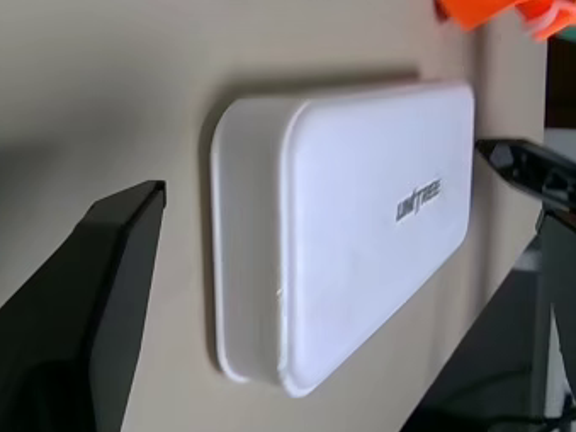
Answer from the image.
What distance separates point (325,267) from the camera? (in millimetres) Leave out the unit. 205
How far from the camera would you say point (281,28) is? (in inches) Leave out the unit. 9
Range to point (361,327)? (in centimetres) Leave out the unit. 23
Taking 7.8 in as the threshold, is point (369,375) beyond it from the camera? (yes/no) yes
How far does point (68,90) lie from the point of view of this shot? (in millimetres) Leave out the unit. 150
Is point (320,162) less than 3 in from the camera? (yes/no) no
